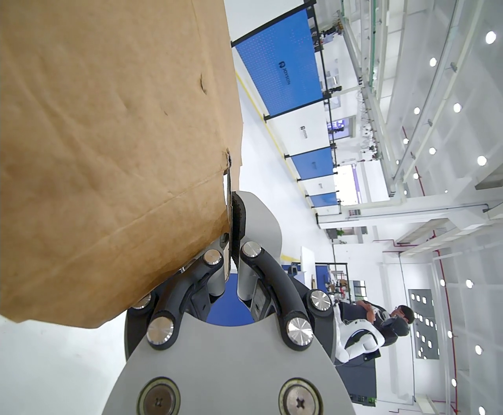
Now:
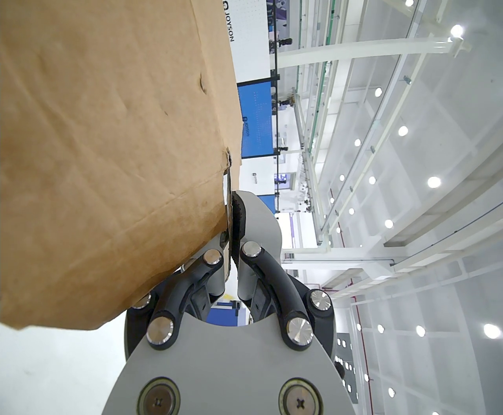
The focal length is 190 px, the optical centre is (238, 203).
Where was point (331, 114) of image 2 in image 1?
[393, 31]
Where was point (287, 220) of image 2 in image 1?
[349, 173]
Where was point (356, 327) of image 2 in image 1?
[439, 282]
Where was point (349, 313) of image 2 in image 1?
[431, 268]
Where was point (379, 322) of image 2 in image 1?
[467, 277]
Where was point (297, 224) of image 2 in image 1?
[362, 176]
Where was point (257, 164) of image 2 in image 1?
[304, 115]
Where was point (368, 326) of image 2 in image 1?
[454, 281]
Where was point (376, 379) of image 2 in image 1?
[461, 336]
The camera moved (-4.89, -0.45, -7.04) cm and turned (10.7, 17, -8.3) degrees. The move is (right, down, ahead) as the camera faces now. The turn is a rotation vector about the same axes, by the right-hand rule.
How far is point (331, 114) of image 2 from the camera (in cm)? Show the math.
In image 1: (393, 31)
Lens distortion: too large to triangulate
Estimated depth ≈ 534.7 cm
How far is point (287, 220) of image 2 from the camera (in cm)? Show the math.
In image 1: (349, 173)
Lens distortion: too large to triangulate
Estimated depth ≈ 671.2 cm
